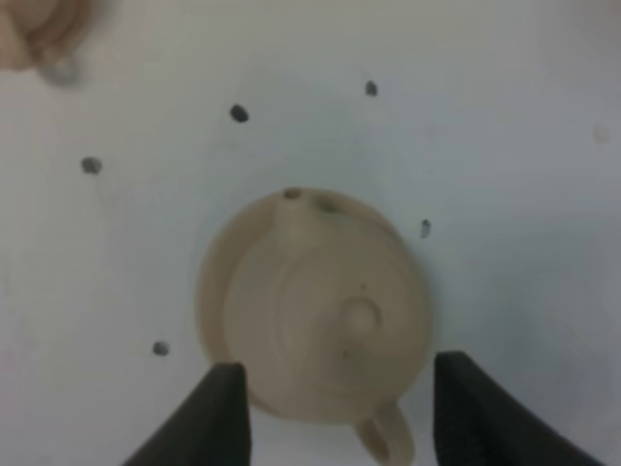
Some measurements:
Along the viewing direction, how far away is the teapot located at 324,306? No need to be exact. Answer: Depth: 217 mm.
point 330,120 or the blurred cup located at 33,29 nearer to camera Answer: The blurred cup located at 33,29, it seems.
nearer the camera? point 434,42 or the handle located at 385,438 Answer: I'd say the handle located at 385,438.
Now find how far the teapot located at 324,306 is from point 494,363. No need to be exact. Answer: Approximately 134 mm.
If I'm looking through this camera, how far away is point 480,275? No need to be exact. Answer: 309 mm.
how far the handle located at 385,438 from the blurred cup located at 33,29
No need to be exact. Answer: The distance is about 214 mm.
